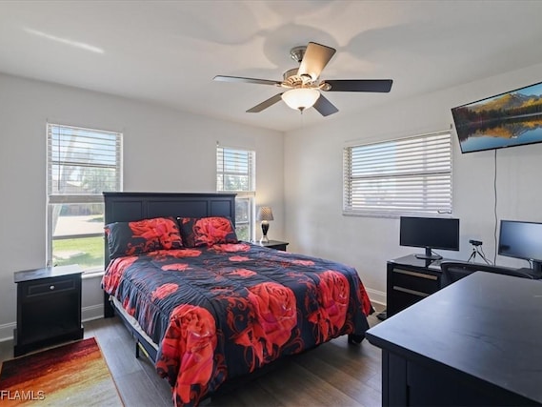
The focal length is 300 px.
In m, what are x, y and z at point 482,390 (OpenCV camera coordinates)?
(0.42, 0.37, 0.57)

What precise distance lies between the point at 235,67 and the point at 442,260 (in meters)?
2.83

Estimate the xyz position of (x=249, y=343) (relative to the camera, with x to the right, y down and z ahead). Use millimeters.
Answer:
(-136, 888, 1913)

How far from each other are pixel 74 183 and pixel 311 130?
3.33 metres

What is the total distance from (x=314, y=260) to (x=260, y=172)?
2.50 metres

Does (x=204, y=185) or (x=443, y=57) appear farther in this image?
(x=204, y=185)

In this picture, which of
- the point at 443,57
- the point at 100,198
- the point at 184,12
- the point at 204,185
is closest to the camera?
the point at 184,12

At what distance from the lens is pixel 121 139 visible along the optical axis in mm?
3730

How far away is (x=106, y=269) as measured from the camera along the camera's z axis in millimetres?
3424

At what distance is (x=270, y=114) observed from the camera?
4332mm

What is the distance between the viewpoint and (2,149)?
3.02m

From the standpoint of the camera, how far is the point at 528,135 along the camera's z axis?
8.03ft

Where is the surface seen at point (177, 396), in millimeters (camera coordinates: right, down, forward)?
(-494, 1028, 1621)

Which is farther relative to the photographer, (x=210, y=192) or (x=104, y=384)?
(x=210, y=192)

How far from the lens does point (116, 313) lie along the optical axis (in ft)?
10.9

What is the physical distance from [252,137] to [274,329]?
3.53 metres

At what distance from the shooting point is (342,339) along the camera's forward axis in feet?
9.41

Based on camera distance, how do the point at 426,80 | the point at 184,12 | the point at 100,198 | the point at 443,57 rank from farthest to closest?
the point at 100,198 > the point at 426,80 > the point at 443,57 > the point at 184,12

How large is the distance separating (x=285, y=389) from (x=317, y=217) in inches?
116

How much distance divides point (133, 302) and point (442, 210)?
326 cm

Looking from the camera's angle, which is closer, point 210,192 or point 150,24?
point 150,24

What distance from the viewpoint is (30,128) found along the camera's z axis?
10.4ft

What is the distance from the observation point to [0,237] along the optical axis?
9.92ft
